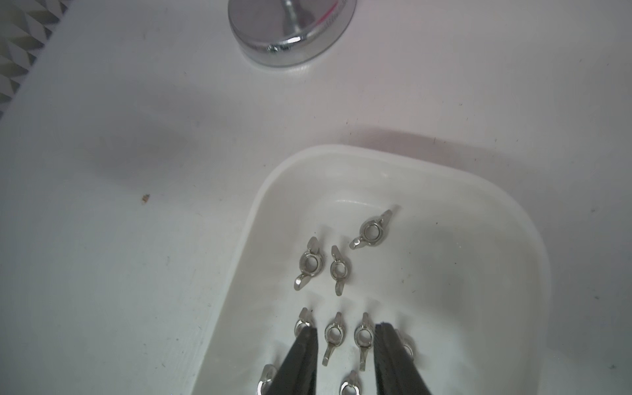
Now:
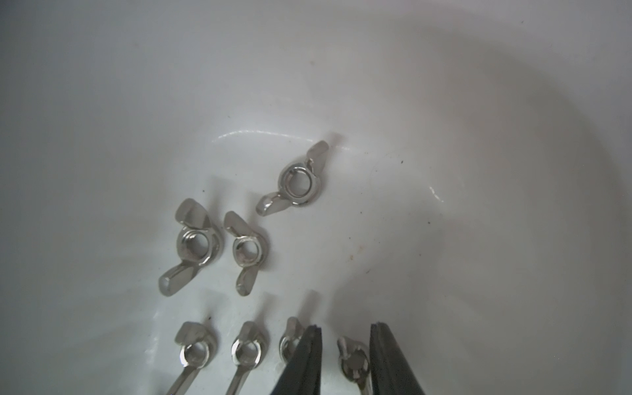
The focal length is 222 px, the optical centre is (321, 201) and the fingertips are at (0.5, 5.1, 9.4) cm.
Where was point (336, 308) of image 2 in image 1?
[391, 313]
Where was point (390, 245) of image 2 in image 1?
[424, 274]
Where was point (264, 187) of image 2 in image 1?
[350, 232]
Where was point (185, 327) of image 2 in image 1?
[304, 310]
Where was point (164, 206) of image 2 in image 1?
[295, 240]
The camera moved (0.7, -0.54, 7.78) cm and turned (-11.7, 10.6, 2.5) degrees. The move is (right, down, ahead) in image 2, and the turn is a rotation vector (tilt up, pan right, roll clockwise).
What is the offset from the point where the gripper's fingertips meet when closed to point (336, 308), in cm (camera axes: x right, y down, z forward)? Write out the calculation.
In image 1: (391, 313)
Lens distortion: small, but non-square pixels can throw off triangulation
Depth ≈ 10.3 cm
Right of the camera ≈ 0.7 cm
Down from the camera ≈ 4.6 cm
From the fingertips = (right, down, depth) − fingertips = (0.7, 4.6, 10.3) − (0.5, 5.1, 9.4) = (0.2, -0.5, 0.9) cm
If I closed now, would that point be between the fingertips? maybe
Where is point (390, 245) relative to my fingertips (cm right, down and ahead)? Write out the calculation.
In image 1: (424, 274)
Lens distortion: small, but non-square pixels can throw off triangulation
Depth ≈ 10.3 cm
Right of the camera = (x − centre x) × depth / focal length = (390 − 321) × 10.3 / 222 = 3.2 cm
Down from the camera = (y − centre y) × depth / focal length = (245 − 201) × 10.3 / 222 = 2.0 cm
From the fingertips = (right, down, depth) − fingertips = (3.2, 2.0, 10.3) − (0.5, 5.1, 9.4) = (2.7, -3.1, 0.9) cm
If I closed now, would that point be between the fingertips? no
